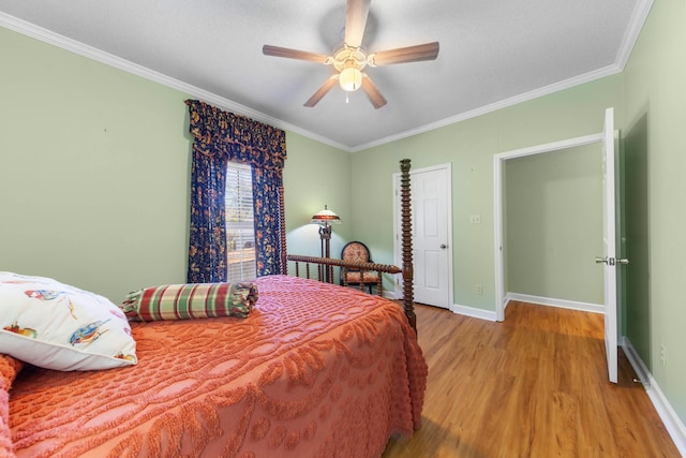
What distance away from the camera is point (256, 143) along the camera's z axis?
2.94 meters

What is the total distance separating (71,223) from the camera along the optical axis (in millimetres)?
1917

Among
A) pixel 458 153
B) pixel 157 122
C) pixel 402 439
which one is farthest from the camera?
pixel 458 153

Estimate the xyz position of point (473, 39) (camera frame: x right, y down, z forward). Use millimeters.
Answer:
(974, -1418, 1902)

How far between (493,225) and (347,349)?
2.65m

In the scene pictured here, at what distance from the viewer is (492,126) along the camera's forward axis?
2.97 meters

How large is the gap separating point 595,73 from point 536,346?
2.58m

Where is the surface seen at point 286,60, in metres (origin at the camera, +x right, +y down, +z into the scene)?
(-0.47, -1.40, 2.12)

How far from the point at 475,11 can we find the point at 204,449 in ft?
8.34

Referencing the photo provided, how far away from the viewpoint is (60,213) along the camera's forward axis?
1876 mm

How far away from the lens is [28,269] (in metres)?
1.76

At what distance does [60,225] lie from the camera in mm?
1876

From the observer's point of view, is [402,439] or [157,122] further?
[157,122]

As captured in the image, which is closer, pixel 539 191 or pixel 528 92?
pixel 528 92

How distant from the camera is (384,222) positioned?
402 centimetres

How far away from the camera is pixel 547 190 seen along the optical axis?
11.6ft

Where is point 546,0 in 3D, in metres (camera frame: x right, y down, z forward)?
(1.28, -1.44, 1.60)

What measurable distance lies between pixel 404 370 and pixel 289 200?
2578 mm

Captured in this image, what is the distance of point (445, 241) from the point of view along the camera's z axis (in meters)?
3.44

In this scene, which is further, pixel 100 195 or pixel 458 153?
pixel 458 153

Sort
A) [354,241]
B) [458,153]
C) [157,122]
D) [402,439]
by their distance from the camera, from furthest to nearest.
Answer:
[354,241]
[458,153]
[157,122]
[402,439]

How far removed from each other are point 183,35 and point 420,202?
3078mm

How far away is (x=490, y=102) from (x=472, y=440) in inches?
123
